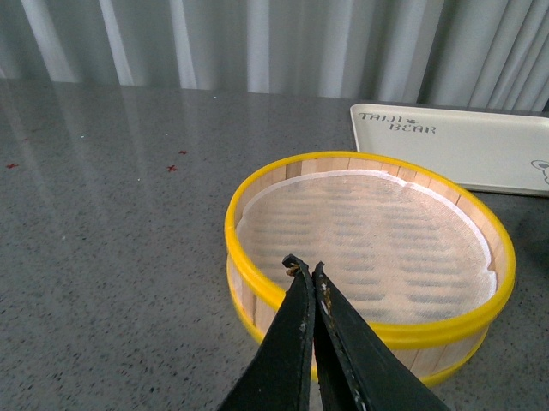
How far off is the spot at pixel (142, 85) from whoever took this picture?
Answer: It's 73.5 centimeters away.
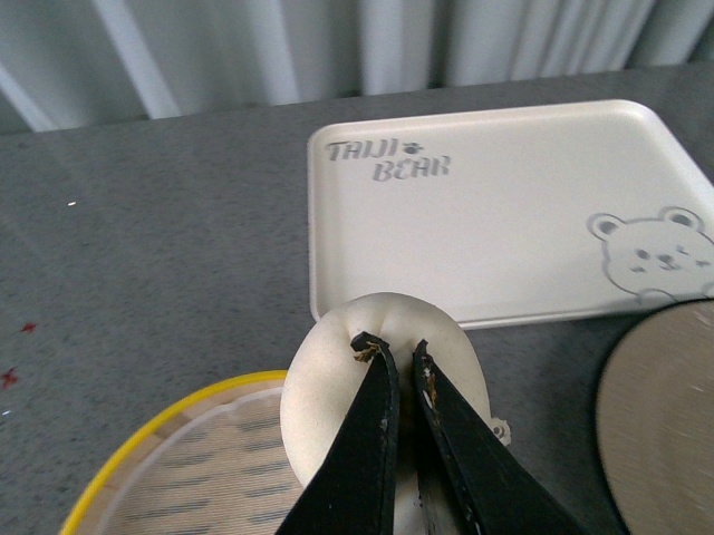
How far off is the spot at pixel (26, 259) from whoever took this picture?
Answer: It's 41.4 centimeters away.
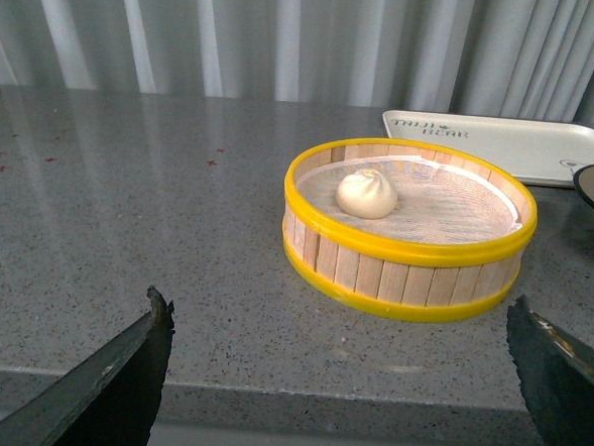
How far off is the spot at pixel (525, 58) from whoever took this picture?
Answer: It's 73.2 centimeters away.
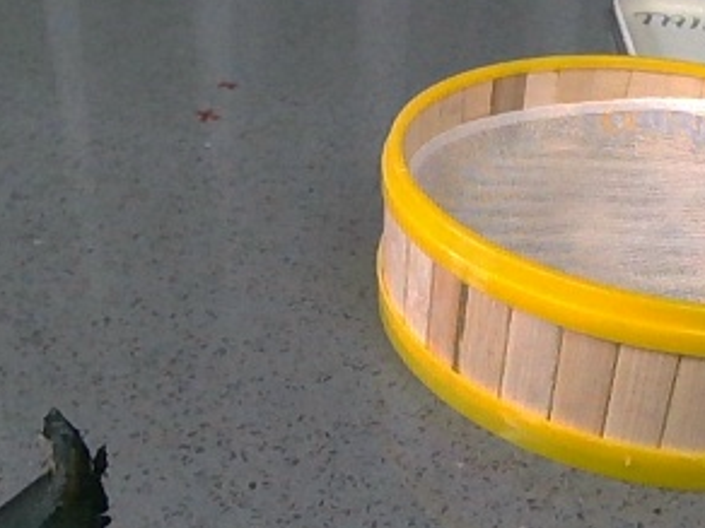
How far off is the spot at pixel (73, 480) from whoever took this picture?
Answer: It's 9.2 centimeters away.
